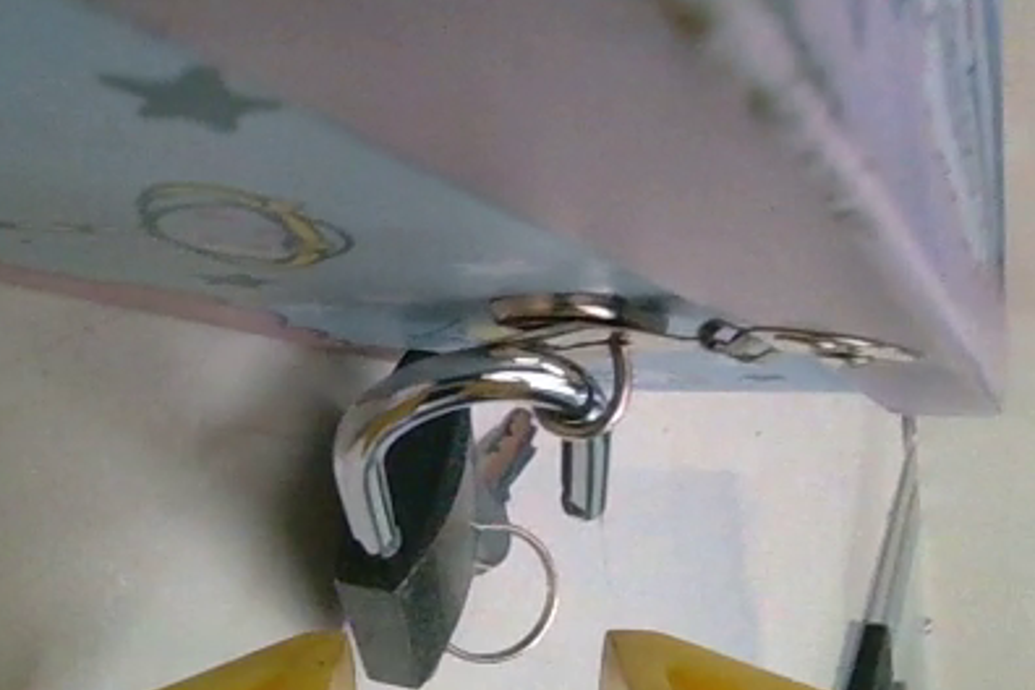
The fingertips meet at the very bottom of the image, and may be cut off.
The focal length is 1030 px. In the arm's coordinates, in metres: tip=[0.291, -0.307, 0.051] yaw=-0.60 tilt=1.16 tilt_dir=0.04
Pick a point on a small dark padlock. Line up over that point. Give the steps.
Small dark padlock: pixel (403, 599)
Going straight down, the gripper lands at: (195, 642)
Error right in the image: about 0.010 m
Error up in the image: about 0.005 m
Image right, in the arm's axes = (cos(yaw), sin(yaw)) = (cos(-0.60), sin(-0.60)) = (0.825, -0.565)
Image up, in the arm's axes = (-sin(yaw), cos(yaw)) = (0.565, 0.825)
Move = error right * image right + error up * image up = 0.010 * (0.825, -0.565) + 0.005 * (0.565, 0.825) = (0.011, -0.002) m
New position = tip + move = (0.291, -0.307) + (0.011, -0.002) = (0.302, -0.309) m
Length of the move = sqrt(0.011^2 + (-0.002)^2) = 0.011 m
Lined up already (within 0.02 m)? 0.011 < 0.02, so yes
